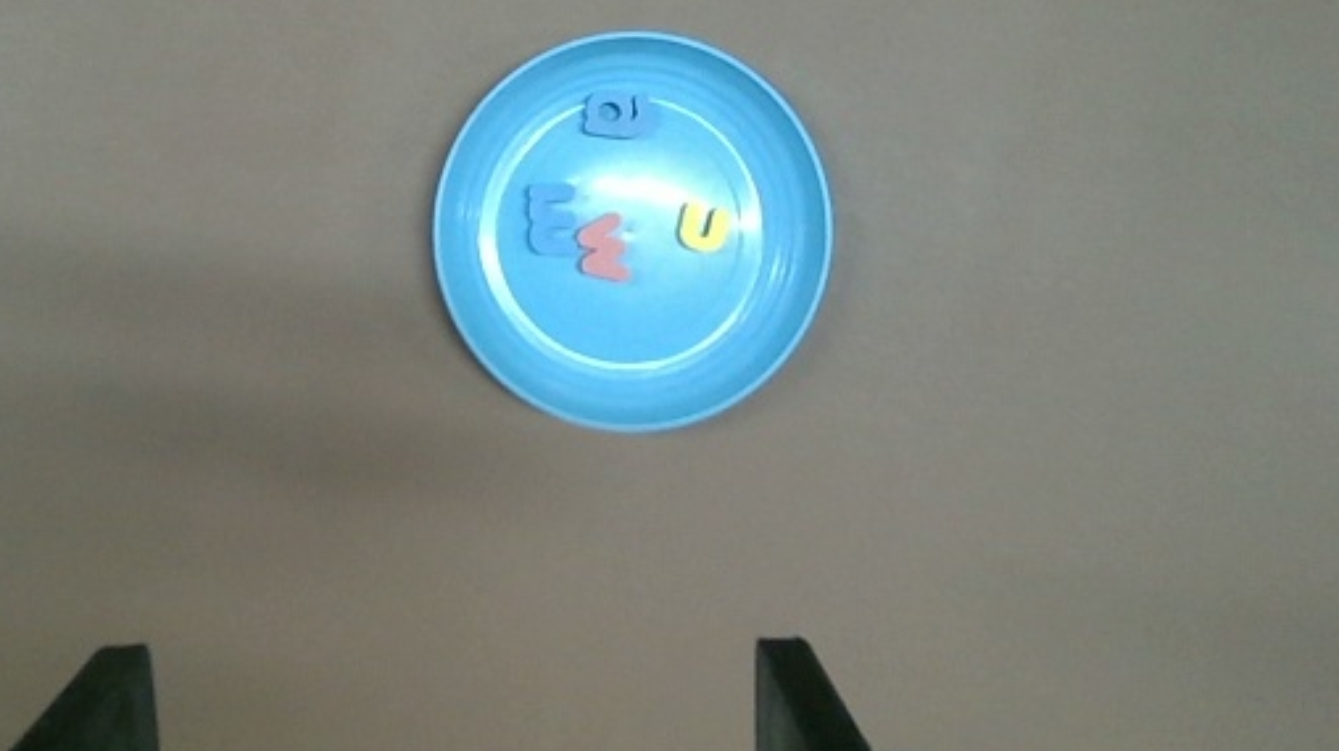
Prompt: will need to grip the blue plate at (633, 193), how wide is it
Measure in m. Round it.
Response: 0.20

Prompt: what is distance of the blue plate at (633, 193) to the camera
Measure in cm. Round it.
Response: 52

